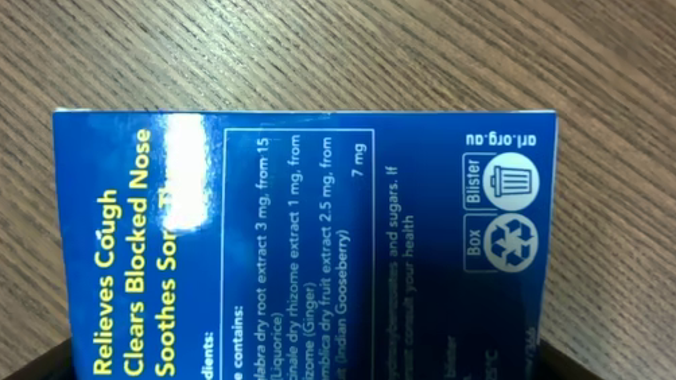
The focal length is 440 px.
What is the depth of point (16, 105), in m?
0.105
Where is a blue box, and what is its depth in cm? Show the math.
Position in the image: (306, 249)
Opposite edges: (66, 265), (545, 266)
Apparent size = sqrt((545 - 66)^2 + (266 - 265)^2) = 479 px
Physical size: about 7.6 cm
Distance = focal length * physical size / apparent size = 440 * 7.6 / 479 = 7.0 cm
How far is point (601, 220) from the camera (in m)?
0.099
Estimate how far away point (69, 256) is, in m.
0.068
